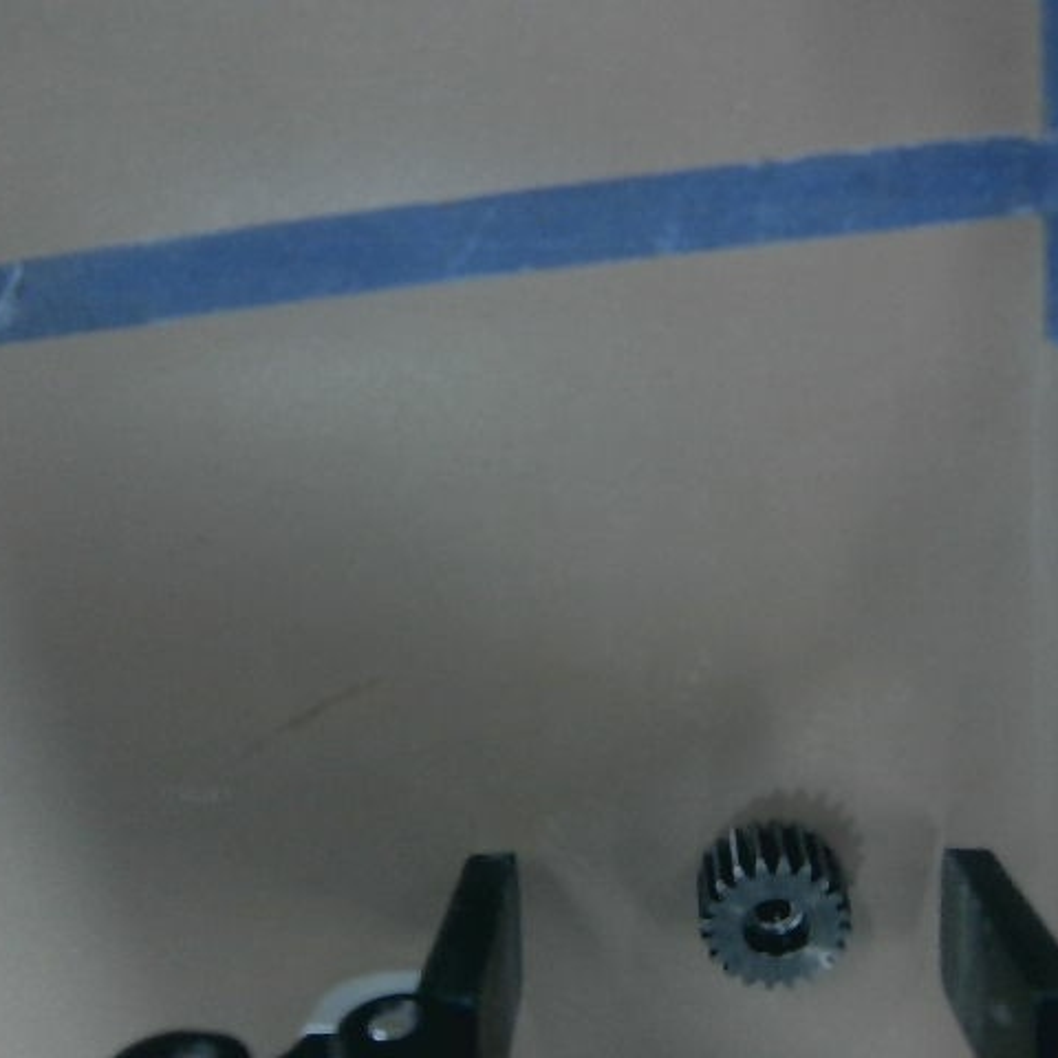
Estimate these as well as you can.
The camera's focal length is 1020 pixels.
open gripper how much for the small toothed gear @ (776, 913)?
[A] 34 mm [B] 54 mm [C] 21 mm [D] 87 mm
C

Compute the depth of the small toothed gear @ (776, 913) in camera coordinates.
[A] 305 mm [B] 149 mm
B

